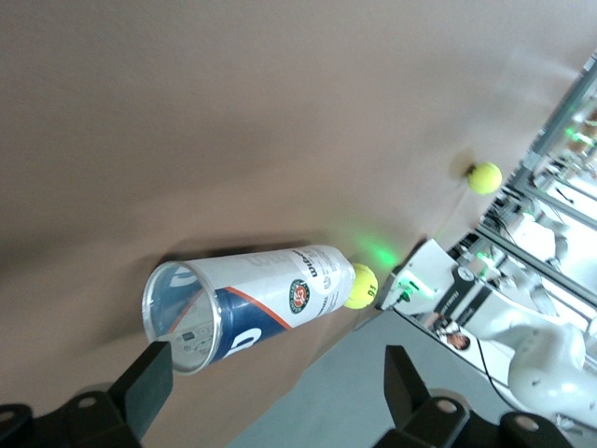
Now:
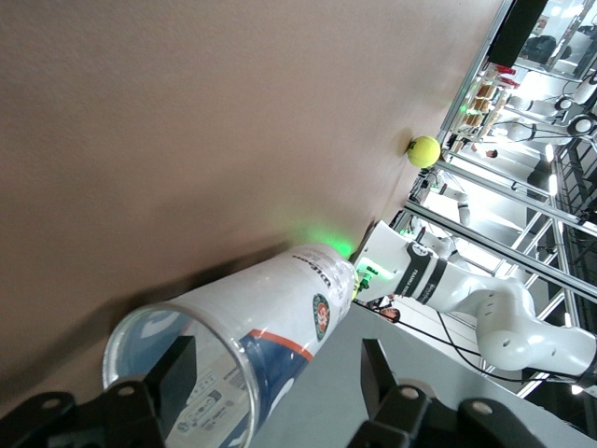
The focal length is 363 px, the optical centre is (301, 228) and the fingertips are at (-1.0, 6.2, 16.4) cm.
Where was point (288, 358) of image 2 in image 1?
[256, 314]
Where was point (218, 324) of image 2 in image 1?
[207, 280]
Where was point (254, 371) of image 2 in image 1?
[222, 314]
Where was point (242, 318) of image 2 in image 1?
[224, 279]
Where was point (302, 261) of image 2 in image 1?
[297, 255]
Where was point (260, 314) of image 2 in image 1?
[239, 279]
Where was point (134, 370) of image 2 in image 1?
[163, 309]
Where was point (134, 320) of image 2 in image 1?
[163, 273]
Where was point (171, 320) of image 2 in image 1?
[192, 280]
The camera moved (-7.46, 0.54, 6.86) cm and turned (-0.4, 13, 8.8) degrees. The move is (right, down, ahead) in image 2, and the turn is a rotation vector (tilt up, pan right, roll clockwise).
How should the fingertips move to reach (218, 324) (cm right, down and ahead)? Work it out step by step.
Match in image 1: (207, 280)
Lens distortion: small
Without the rotation = (207, 280) rotated by (0.4, -13, -8.8) degrees = (123, 304)
Parallax in x = 123 - 218 = -95 px
Pixels from centre = 123 - 301 = -178 px
Depth = (focal length · move right - pixels from centre · move ahead) / parallax = (363 · (-7.46) - (-178) · 6.86) / (-95) = (-2707.98 - (-1221.08)) / (-95) = -1486.9 / (-95) = 15.7 cm
Right of the camera = (x - centre x) · depth / focal length = (218 - 301) · 15.7 / 363 = -3.6 cm
Down from the camera = (y - centre y) · depth / focal length = (324 - 228) · 15.7 / 363 = 4.2 cm
Offset = (right, down, depth) - fingertips = (-3.6, 4.2, 15.7) - (-1.0, 6.2, 16.4) = (-2.6, -2.0, -0.7) cm
Between the fingers? no
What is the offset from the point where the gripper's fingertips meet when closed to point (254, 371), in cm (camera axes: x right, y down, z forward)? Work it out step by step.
Match in image 1: (222, 314)
Lens distortion: small
Without the rotation = (222, 314) rotated by (0.4, -13, -8.8) degrees = (146, 336)
Parallax in x = 146 - 254 = -108 px
Pixels from centre = 146 - 301 = -155 px
Depth = (focal length · move right - pixels from centre · move ahead) / parallax = (363 · (-7.46) - (-155) · 6.86) / (-108) = (-2707.98 - (-1063.3)) / (-108) = -1644.68 / (-108) = 15.2 cm
Right of the camera = (x - centre x) · depth / focal length = (254 - 301) · 15.2 / 363 = -2.0 cm
Down from the camera = (y - centre y) · depth / focal length = (371 - 228) · 15.2 / 363 = 6.0 cm
Offset = (right, down, depth) - fingertips = (-2.0, 6.0, 15.2) - (-1.0, 6.2, 16.4) = (-1.0, -0.2, -1.2) cm
Between the fingers? yes
